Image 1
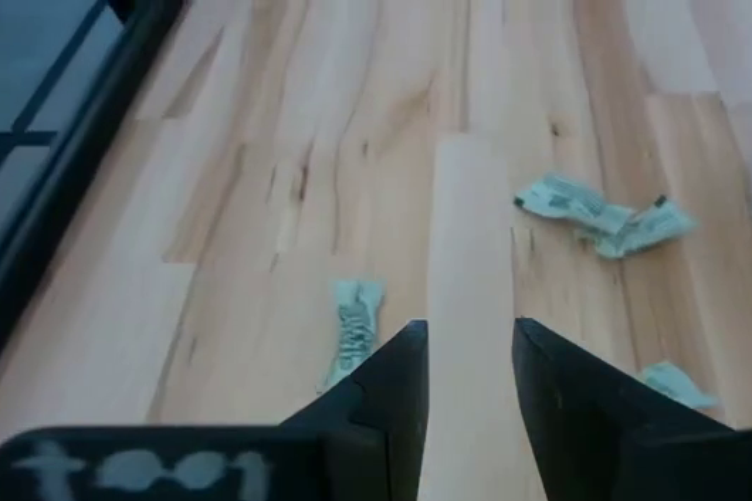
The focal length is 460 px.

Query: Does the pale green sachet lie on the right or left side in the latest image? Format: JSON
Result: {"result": "right"}
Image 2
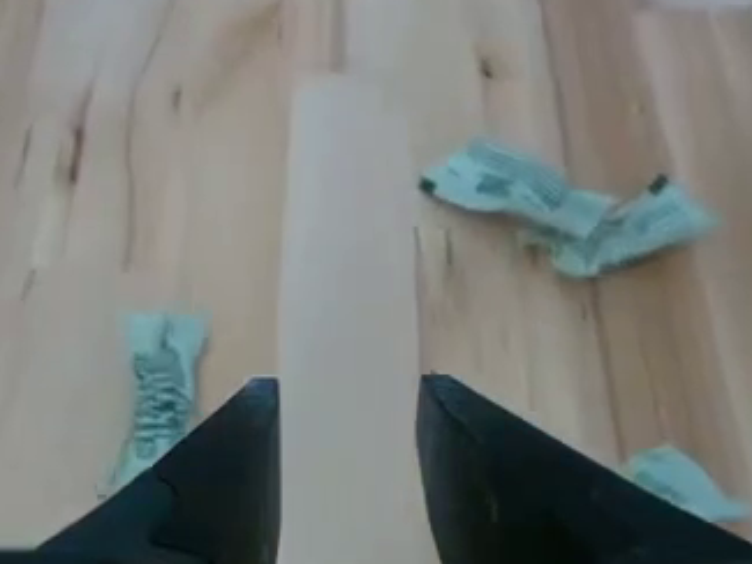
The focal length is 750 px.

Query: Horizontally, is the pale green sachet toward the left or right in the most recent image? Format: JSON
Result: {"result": "right"}
